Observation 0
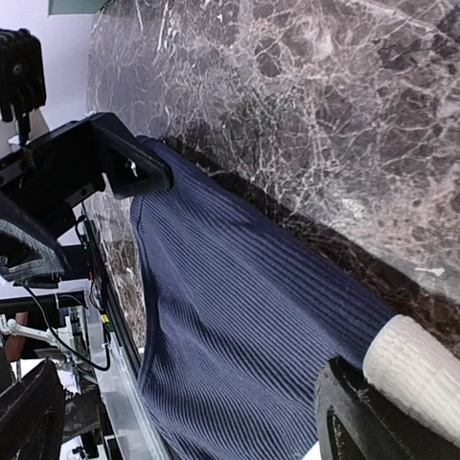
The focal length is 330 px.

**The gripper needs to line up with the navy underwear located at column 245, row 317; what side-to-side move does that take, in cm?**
2.3cm to the right.

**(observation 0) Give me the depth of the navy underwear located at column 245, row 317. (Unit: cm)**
12.7cm.

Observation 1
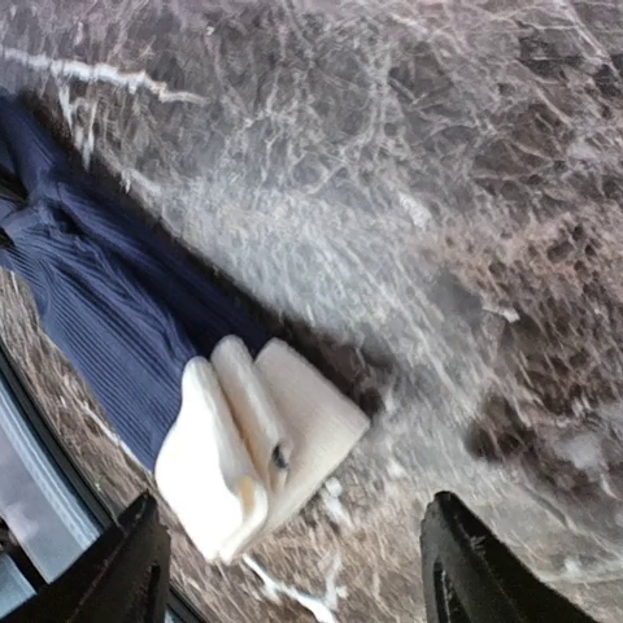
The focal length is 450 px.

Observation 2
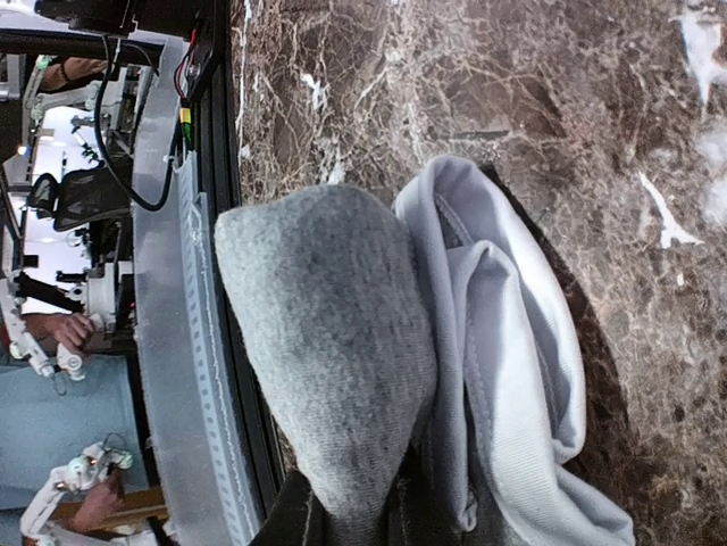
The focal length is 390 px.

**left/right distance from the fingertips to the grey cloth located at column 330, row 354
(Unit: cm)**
0.4cm to the left.

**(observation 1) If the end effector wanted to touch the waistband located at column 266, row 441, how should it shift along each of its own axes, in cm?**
0.7cm to the left / 1.2cm up / 2.1cm forward.

